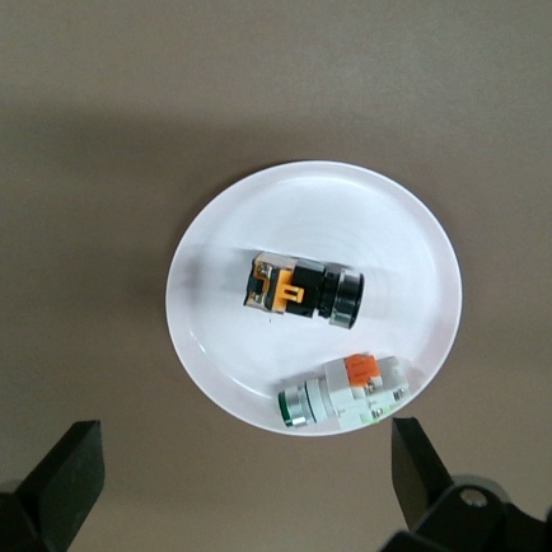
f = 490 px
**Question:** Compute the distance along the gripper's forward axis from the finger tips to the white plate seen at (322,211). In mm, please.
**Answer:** That'd be 150 mm.

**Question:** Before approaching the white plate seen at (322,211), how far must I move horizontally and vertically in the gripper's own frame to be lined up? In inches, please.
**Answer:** Shift 1.5 in to the right and 2.6 in up.

